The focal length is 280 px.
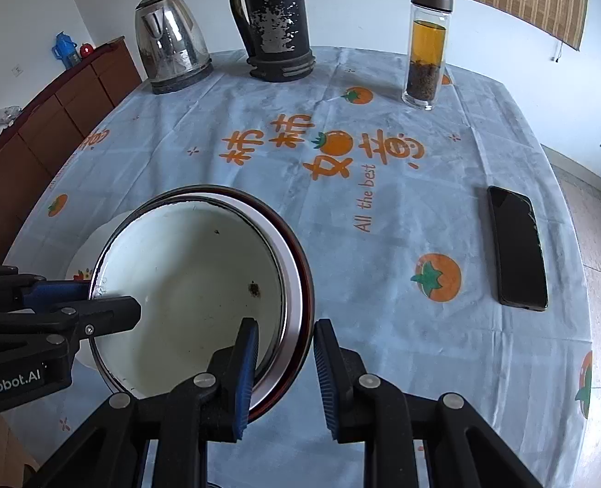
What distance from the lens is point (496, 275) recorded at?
0.25 m

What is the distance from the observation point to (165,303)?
15.6 cm

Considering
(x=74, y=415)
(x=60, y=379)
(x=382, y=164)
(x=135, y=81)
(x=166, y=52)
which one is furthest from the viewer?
(x=135, y=81)

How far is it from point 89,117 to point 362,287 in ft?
7.80

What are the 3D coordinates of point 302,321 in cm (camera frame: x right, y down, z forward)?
(0.1, 3.2, 11.3)

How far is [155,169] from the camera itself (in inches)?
14.94

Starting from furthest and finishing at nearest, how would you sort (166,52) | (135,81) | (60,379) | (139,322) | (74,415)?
(135,81), (166,52), (74,415), (139,322), (60,379)

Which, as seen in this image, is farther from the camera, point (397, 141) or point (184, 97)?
point (184, 97)

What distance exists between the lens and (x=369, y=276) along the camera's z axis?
0.875 feet

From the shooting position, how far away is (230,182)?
13.63 inches

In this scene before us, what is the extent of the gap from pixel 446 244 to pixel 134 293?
0.29 meters

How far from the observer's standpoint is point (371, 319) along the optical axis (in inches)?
9.62

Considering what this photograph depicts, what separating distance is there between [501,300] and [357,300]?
159mm

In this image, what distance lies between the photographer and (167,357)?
141mm

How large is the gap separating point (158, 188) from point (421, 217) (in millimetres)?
344

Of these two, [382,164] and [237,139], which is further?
[237,139]

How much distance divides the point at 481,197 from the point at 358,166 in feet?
0.55

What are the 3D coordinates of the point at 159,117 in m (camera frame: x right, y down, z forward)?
(-0.276, -0.255, 0.470)

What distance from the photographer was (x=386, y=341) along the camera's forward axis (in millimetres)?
232

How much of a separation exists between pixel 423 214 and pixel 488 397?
209 mm

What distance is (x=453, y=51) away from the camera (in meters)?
0.61

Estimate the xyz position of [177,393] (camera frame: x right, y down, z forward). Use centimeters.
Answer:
(-3.4, 4.2, 6.6)
